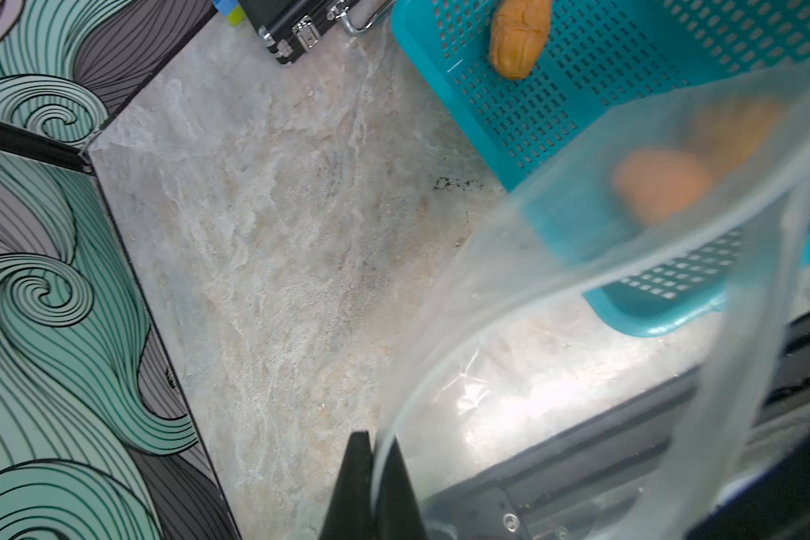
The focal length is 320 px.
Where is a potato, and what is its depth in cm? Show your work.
Location: (519, 30)
Opposite edges: (493, 18), (549, 34)
Size in the image = √((549 - 493)² + (34 - 18)²) = 58 px
True size ≈ 5.9 cm
Distance from the camera = focal length · true size / size in the image = 320 · 5.9 / 58 = 32.6 cm
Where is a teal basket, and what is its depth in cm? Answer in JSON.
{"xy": [654, 28], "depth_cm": 33.5}
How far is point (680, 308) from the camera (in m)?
0.234
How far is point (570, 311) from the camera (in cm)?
34.8
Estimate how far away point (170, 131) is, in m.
0.519
